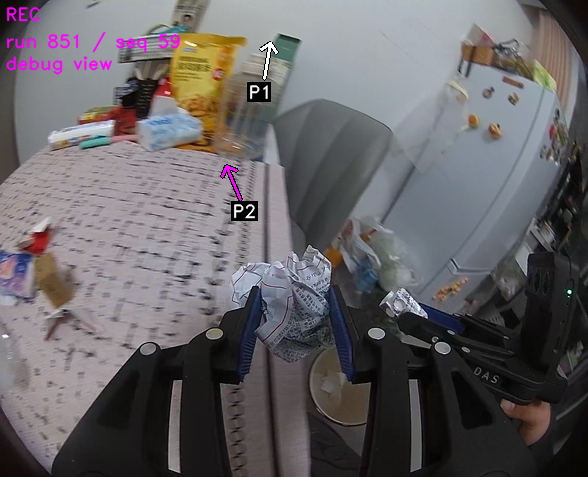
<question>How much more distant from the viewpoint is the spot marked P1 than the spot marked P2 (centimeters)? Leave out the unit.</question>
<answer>20.4</answer>
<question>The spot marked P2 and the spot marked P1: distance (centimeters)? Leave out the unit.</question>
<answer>62.3</answer>
